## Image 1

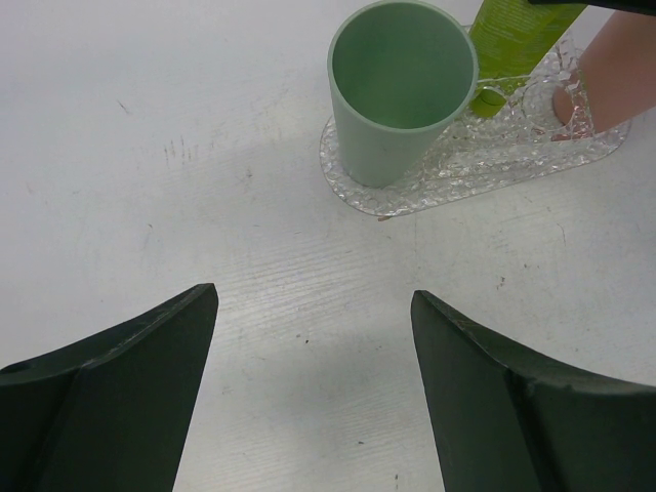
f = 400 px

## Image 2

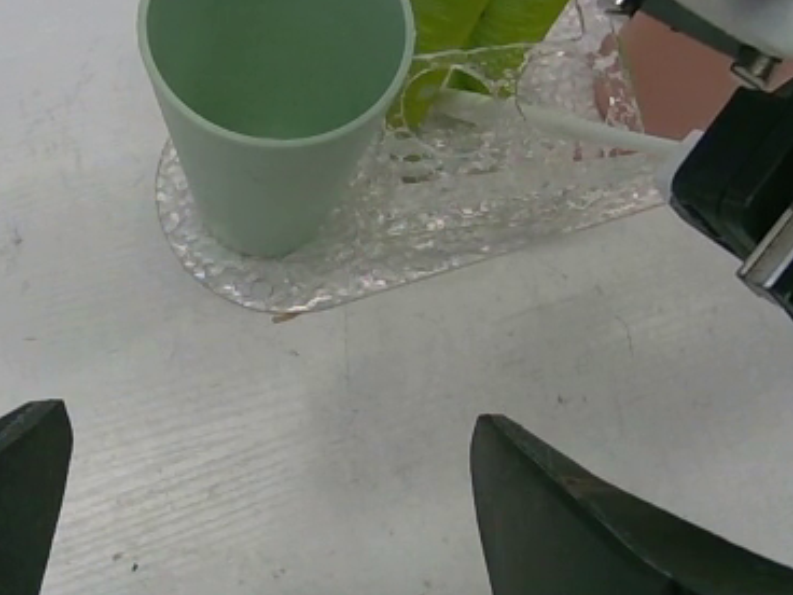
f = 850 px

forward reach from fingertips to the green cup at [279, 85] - 22.3 cm
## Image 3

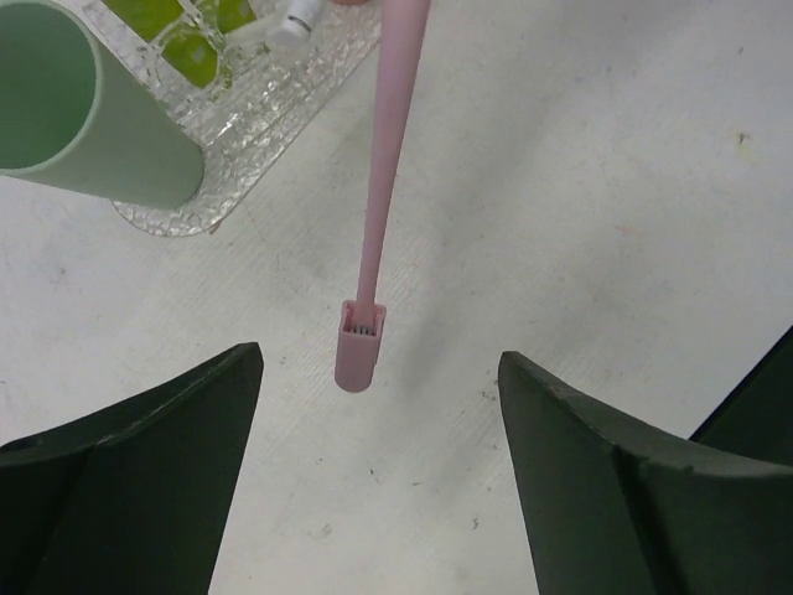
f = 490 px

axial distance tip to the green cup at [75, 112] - 20.0 cm
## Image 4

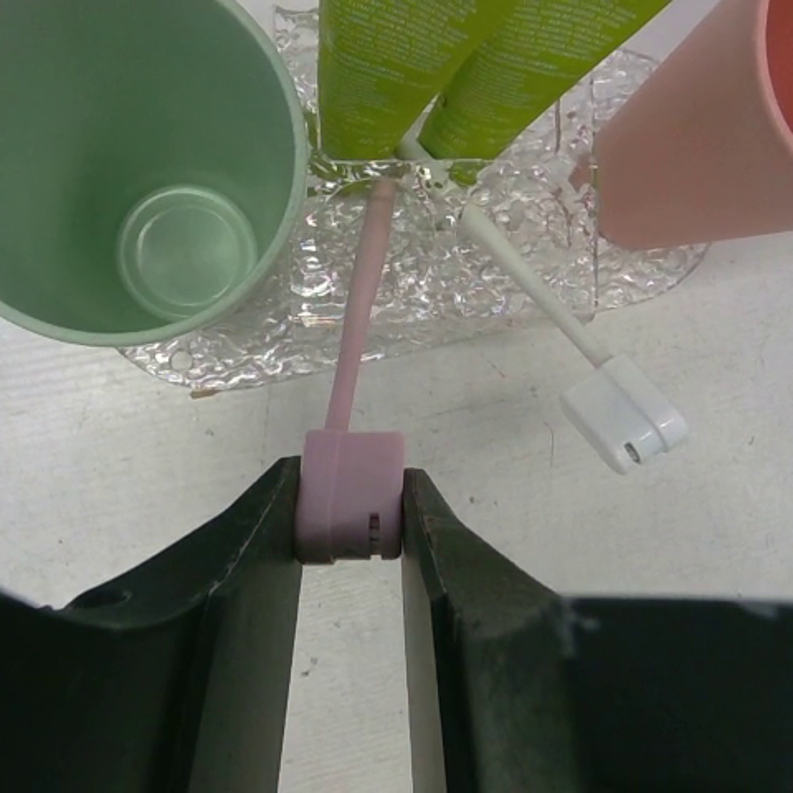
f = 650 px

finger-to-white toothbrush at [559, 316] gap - 8.4 cm
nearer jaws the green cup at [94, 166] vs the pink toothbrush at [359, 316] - The pink toothbrush
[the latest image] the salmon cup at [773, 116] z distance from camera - 16.5 cm
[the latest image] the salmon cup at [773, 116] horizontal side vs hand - Right
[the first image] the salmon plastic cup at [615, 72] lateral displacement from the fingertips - 21.0 cm to the right
